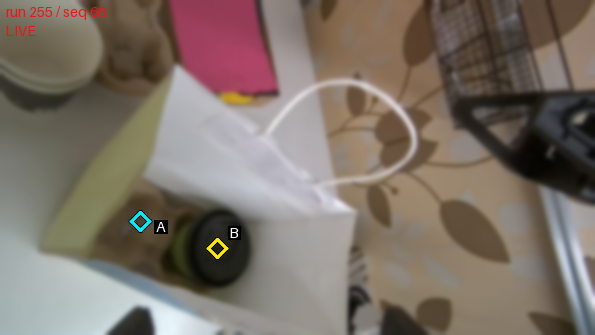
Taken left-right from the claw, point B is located 60 mm to the left.
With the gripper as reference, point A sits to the left.
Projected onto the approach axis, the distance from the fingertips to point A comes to 228 mm.
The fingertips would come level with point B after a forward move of 185 mm.
